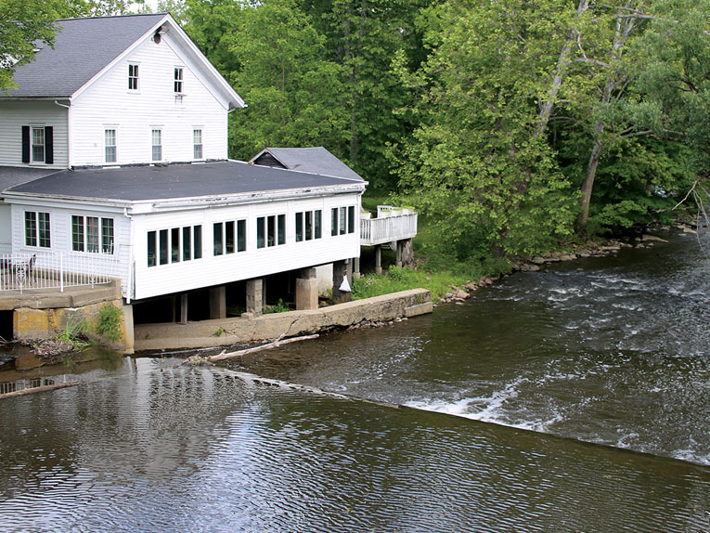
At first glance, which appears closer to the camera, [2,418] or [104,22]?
[2,418]

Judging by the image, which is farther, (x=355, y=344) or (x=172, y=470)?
(x=355, y=344)

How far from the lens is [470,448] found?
19.4 metres

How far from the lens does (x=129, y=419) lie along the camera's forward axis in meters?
20.6

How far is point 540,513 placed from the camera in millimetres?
16297

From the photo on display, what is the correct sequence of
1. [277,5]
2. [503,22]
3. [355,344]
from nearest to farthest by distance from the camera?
[355,344] → [503,22] → [277,5]

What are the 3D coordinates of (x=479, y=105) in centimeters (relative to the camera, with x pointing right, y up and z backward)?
(565, 730, -4135)

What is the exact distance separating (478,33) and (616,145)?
9.07 meters

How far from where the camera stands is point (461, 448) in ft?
63.7

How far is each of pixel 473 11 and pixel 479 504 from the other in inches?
1209

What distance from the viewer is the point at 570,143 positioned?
47258mm

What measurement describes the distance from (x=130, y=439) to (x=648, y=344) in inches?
643

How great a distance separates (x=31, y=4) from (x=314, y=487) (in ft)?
59.8

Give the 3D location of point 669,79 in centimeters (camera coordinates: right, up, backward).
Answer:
(1073, 638, -3076)

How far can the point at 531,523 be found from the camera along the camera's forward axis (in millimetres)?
15918

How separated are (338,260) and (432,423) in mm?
12949

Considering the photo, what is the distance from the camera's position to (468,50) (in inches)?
1596

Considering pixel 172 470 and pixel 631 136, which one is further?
pixel 631 136

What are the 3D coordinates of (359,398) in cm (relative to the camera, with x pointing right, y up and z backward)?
(12, -328, -2277)

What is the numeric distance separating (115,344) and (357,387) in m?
6.85

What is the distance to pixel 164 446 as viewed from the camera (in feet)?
62.9

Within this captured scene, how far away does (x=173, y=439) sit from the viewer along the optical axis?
19.6 m

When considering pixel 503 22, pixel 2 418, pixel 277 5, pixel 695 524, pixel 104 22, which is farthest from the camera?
pixel 277 5
